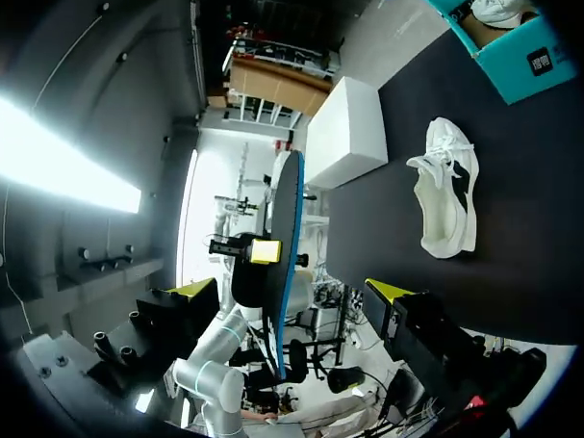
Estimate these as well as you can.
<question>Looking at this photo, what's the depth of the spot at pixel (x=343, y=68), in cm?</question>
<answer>Around 248.6cm.</answer>
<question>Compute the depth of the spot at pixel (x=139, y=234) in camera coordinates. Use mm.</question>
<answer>Depth: 3412mm.</answer>
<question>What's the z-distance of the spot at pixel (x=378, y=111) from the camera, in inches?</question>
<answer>22.0in.</answer>
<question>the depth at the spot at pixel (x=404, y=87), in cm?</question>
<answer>45.0cm.</answer>
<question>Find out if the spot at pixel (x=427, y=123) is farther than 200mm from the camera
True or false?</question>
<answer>True</answer>
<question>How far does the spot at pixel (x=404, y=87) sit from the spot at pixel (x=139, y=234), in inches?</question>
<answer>Just about 184.0in.</answer>
